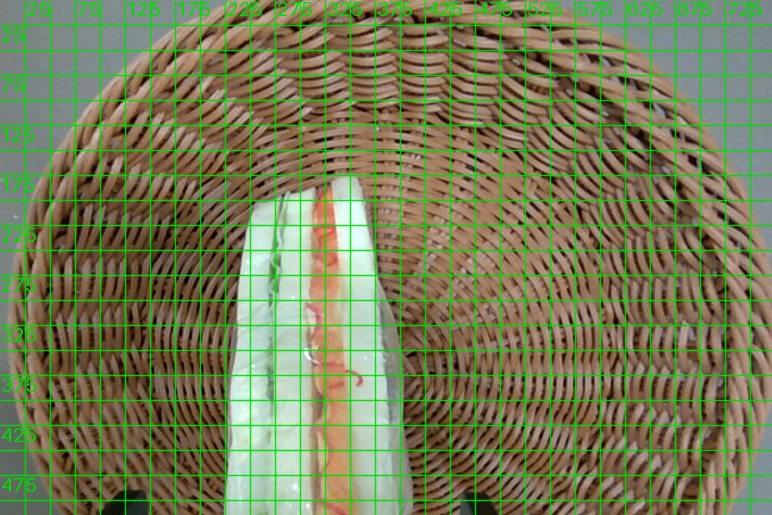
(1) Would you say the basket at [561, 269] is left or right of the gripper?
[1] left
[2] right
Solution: 2
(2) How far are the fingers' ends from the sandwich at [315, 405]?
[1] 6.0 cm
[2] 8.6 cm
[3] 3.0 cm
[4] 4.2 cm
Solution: 3
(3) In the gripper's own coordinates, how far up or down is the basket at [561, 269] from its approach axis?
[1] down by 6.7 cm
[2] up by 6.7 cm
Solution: 2
